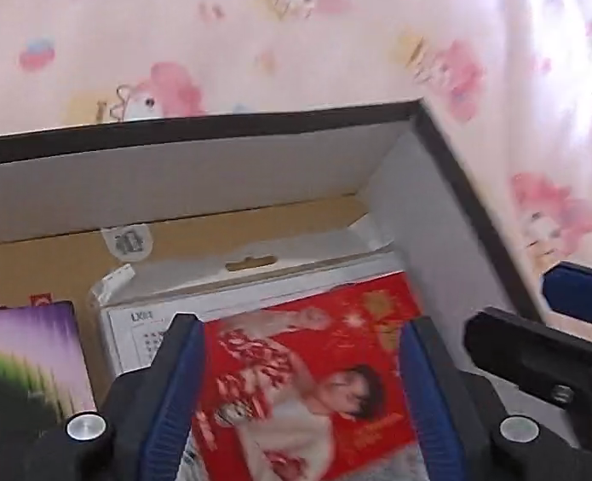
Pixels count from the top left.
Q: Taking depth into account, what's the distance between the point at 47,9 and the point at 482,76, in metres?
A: 0.375 metres.
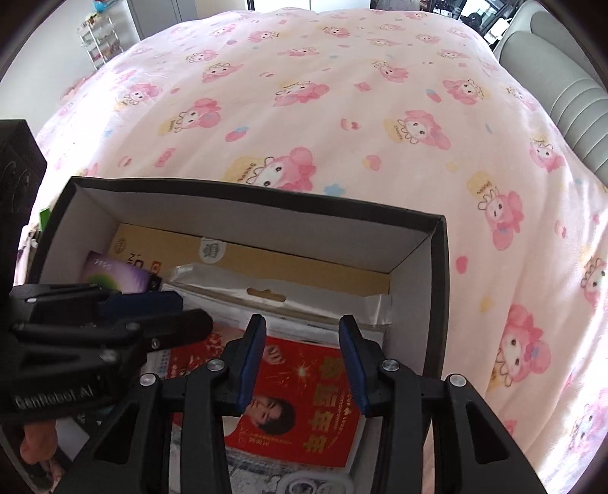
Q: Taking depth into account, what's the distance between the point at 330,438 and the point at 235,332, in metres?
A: 0.098 metres.
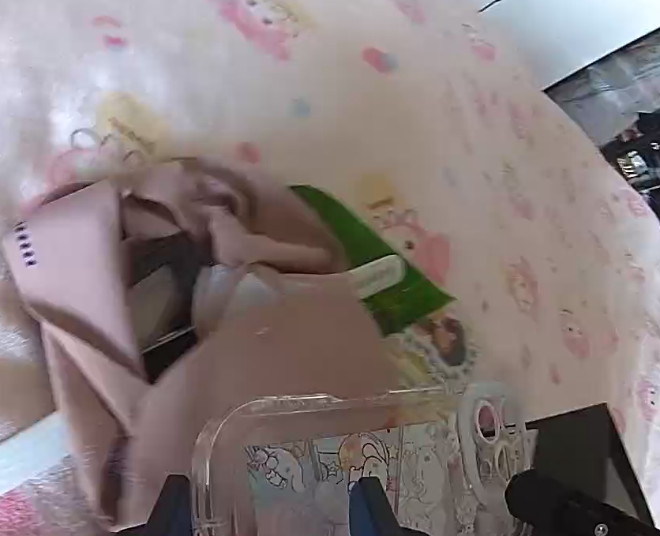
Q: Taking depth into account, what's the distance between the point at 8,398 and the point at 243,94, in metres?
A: 0.211 metres.
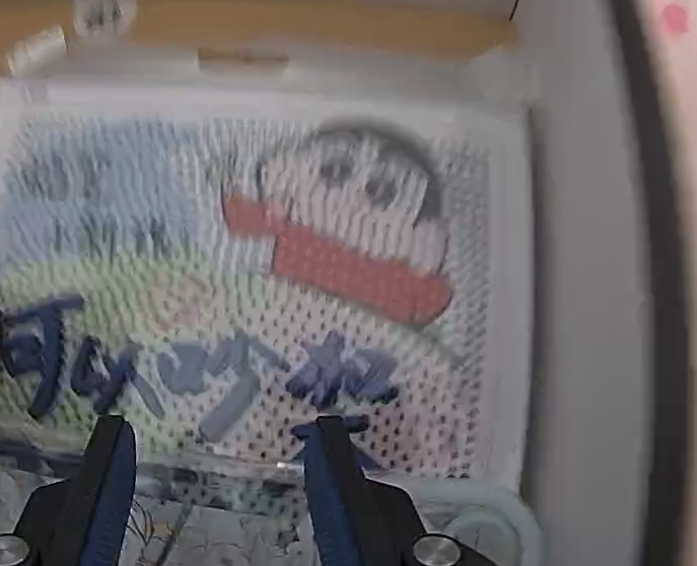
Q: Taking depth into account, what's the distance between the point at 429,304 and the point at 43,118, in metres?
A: 0.128 metres.
